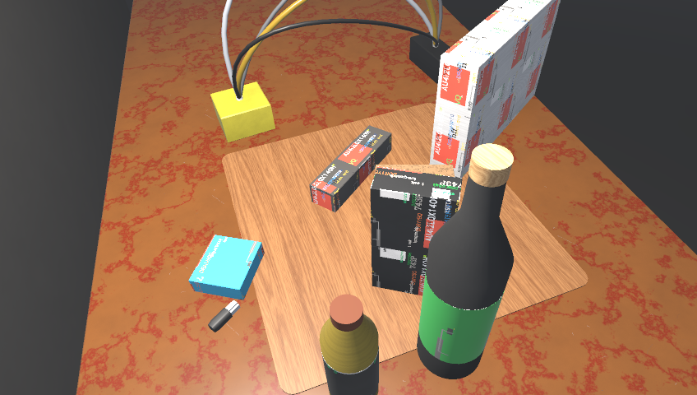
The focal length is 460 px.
If I'm looking through this camera, how far away is the bottle seen at <467, 271> (mm)? Reply in plain English.
The depth of the bottle seen at <467, 271> is 392mm.
I want to know how far pixel <618, 216> is from the camera. [mm] Reply in plain English.
The range from the camera to pixel <618, 216> is 691mm.
How far does the bottle seen at <467, 271> sit from the box seen at <489, 79> (mm)? Reply in plain English.
The distance separating the box seen at <489, 79> and the bottle seen at <467, 271> is roughly 370mm.
What's the camera depth reading for pixel <310, 5> (mm)? Reply in plain English.
The distance from the camera to pixel <310, 5> is 1269mm.
